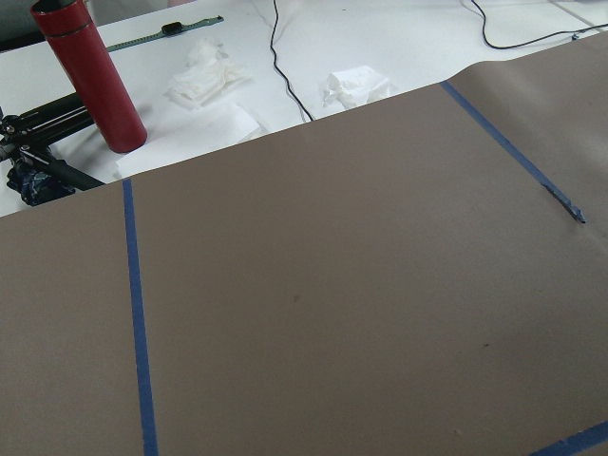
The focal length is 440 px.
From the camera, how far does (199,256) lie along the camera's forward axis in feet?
1.390

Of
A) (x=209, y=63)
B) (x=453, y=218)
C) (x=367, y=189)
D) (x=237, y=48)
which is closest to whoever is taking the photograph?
(x=453, y=218)

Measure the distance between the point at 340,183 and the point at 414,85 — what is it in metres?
0.361

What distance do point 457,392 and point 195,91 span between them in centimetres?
64.6

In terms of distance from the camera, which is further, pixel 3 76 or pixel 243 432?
pixel 3 76

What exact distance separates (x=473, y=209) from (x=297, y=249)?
17.1cm

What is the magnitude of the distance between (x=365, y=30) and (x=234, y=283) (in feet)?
2.153

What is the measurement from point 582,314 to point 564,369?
51 millimetres

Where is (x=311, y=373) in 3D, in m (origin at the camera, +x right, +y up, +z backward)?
(0.005, -0.110, -0.340)

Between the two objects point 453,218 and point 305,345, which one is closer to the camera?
point 305,345

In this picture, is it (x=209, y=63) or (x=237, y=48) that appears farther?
(x=237, y=48)

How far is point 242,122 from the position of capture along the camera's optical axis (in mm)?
709

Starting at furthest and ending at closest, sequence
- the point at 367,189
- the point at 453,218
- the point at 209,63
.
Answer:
the point at 209,63, the point at 367,189, the point at 453,218

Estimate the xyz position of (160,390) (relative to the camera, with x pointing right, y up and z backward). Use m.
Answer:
(-0.113, -0.126, -0.345)

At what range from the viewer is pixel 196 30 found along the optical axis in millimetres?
937

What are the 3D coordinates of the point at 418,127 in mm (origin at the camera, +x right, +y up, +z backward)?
(129, 117, -502)

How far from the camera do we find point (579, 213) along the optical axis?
15.80 inches

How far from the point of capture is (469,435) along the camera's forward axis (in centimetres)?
30.0

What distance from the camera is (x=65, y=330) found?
390 millimetres

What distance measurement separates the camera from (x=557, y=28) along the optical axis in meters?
0.782

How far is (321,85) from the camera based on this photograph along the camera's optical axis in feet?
2.484

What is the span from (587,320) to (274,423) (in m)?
0.251

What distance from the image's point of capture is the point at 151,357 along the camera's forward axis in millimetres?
364
